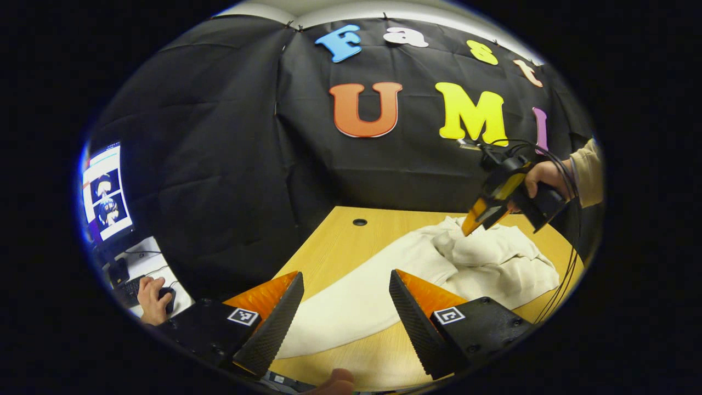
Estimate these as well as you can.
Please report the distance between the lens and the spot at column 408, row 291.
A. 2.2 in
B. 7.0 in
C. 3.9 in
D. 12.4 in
C
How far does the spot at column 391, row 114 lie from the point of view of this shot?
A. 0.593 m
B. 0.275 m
A
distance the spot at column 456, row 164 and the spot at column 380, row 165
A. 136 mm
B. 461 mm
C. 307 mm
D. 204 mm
C
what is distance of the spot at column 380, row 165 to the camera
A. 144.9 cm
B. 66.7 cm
B
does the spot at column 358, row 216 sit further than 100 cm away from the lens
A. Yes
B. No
B
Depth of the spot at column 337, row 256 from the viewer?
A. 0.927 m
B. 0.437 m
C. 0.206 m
B
